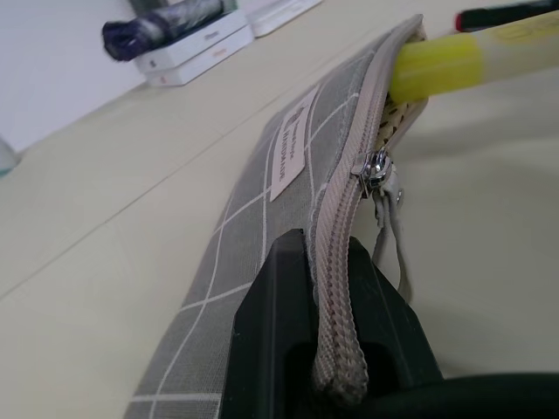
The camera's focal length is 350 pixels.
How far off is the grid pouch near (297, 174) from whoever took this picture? 127 millimetres
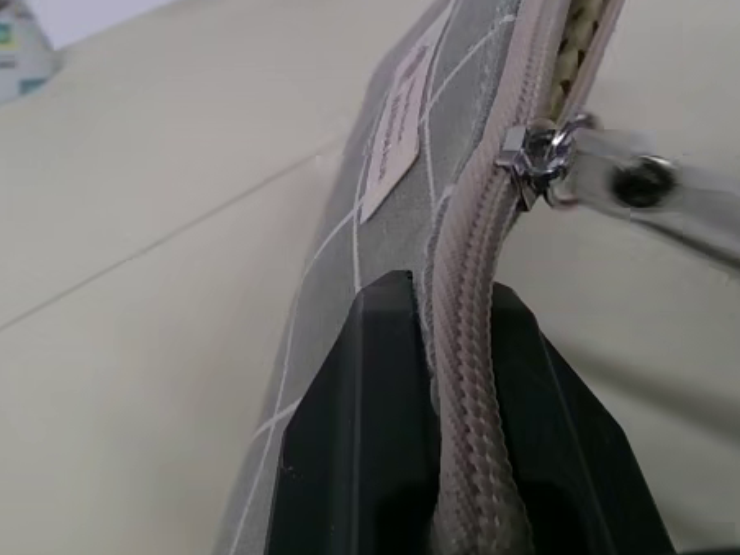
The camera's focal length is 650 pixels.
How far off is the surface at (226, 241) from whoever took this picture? 266 millimetres
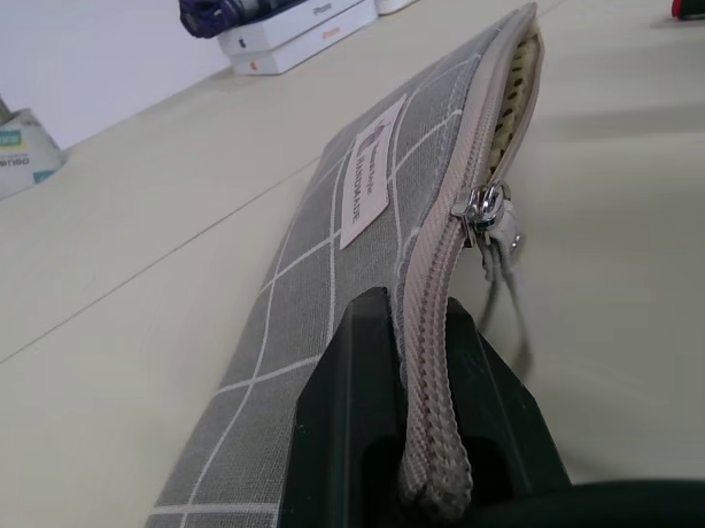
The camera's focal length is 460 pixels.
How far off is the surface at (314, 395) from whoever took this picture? 67 millimetres
